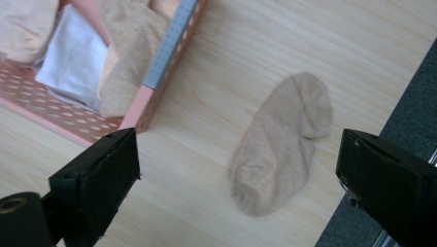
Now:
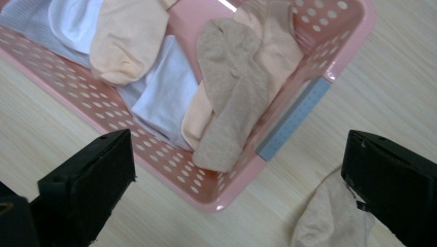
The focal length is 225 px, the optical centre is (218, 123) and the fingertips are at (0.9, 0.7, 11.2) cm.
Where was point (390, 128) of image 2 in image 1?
[309, 48]
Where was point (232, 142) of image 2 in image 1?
[129, 85]
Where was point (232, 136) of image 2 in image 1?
[128, 79]
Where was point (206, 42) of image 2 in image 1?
[104, 4]
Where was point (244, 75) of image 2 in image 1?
[143, 25]
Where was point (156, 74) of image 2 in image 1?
[54, 40]
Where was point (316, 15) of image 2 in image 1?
out of view
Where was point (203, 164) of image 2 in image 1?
[106, 112]
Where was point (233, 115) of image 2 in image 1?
[128, 60]
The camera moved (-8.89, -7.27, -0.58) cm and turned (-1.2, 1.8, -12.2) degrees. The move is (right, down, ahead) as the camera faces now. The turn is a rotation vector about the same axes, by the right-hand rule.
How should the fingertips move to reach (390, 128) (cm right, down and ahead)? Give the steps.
Match in image 1: (309, 48)
Lens distortion: small
Without the rotation = (309, 48) rotated by (1.2, -1.8, 12.2) degrees = (316, 64)
Shift in x = 316 − 390 = -74 px
Pixels from centre = 316 − 218 = 98 px
Depth = (focal length × move right − pixels from centre × move ahead) ÷ shift = (225 × (-8.89) − 98 × (-0.58)) ÷ (-74) = (-2000.25 − (-56.84)) ÷ (-74) = -1943.41 ÷ (-74) = 26.3 cm
Right of the camera ≈ 20.4 cm
Down from the camera ≈ 0.6 cm
From the fingertips = (right, down, depth) − fingertips = (20.4, 0.6, 26.3) − (0.9, 0.7, 11.2) = (19.5, -0.1, 15.1) cm
Between the fingers? no
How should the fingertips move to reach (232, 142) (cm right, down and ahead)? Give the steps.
Match in image 1: (129, 85)
Lens distortion: small
Without the rotation = (129, 85) rotated by (1.2, -1.8, 12.2) degrees = (131, 61)
Shift in x = 131 − 232 = -101 px
Pixels from centre = 131 − 218 = -87 px
Depth = (focal length × move right − pixels from centre × move ahead) ÷ shift = (225 × (-8.89) − (-87) × (-0.58)) ÷ (-101) = (-2000.25 − 50.46) ÷ (-101) = -2050.71 ÷ (-101) = 20.3 cm
Right of the camera = (x − centre x) × depth ÷ focal length = (232 − 218) × 20.3 ÷ 225 = 1.3 cm
Down from the camera = (y − centre y) × depth ÷ focal length = (142 − 123) × 20.3 ÷ 225 = 1.7 cm
From the fingertips = (right, down, depth) − fingertips = (1.3, 1.7, 20.3) − (0.9, 0.7, 11.2) = (0.4, 1.0, 9.1) cm
Between the fingers? no
